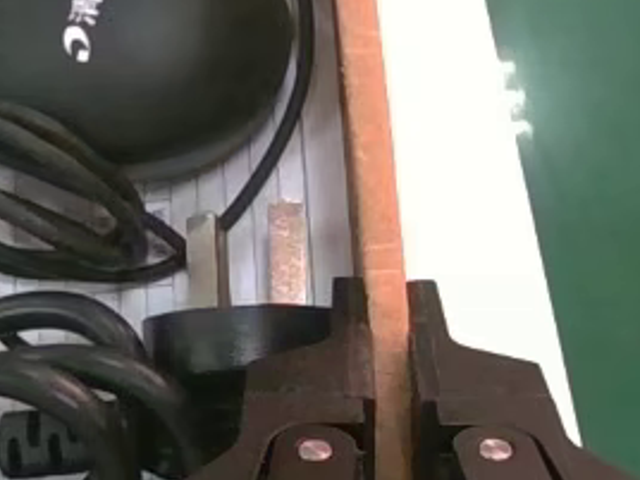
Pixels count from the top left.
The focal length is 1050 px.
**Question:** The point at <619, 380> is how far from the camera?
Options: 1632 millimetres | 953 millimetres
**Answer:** 953 millimetres

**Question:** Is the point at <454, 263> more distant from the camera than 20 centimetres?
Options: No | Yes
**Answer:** Yes

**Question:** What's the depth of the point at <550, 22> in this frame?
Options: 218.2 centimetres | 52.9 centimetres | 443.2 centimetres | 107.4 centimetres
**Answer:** 107.4 centimetres

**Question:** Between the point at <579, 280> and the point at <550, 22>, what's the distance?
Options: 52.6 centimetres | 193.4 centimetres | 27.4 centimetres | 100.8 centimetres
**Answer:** 27.4 centimetres

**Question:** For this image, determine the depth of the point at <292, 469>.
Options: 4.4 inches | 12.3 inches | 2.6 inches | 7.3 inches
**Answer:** 4.4 inches

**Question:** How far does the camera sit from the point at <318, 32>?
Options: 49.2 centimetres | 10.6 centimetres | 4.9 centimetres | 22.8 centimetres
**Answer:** 22.8 centimetres

